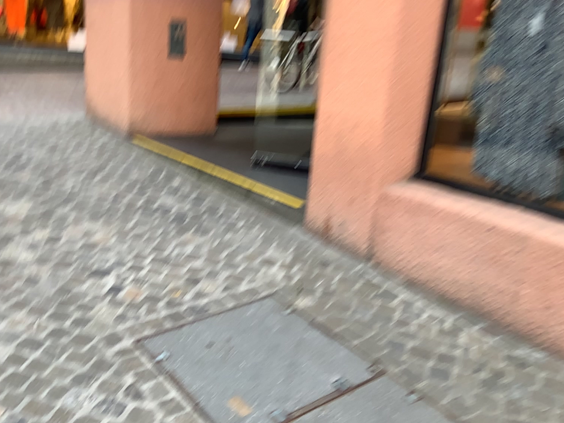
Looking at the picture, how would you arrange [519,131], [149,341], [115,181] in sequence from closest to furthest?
[149,341], [519,131], [115,181]

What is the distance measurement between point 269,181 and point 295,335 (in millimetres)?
1731

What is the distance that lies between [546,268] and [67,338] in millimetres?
1943

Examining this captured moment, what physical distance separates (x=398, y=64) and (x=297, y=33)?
138 cm

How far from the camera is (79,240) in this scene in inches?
123

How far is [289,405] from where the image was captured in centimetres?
204

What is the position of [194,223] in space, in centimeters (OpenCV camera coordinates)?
(-52, 7, 346)

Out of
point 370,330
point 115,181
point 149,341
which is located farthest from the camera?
point 115,181

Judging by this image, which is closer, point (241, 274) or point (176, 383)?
point (176, 383)

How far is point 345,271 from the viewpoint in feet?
9.98

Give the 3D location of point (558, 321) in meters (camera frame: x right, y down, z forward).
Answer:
(1.11, 0.45, 2.45)

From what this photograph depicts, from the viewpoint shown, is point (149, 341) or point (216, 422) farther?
point (149, 341)

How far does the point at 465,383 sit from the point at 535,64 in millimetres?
1668

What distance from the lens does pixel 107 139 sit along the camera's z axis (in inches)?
194

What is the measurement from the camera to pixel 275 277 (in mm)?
2922

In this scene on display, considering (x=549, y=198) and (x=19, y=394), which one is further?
(x=549, y=198)

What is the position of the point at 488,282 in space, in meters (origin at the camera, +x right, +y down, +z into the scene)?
(0.91, 0.31, 2.66)

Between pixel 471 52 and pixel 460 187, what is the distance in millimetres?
689

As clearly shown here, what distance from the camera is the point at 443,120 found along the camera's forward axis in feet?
10.3

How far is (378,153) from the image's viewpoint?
119 inches

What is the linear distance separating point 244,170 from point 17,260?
1779 millimetres

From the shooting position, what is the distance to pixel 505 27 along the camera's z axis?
3.11 m

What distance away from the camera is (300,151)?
14.7 feet
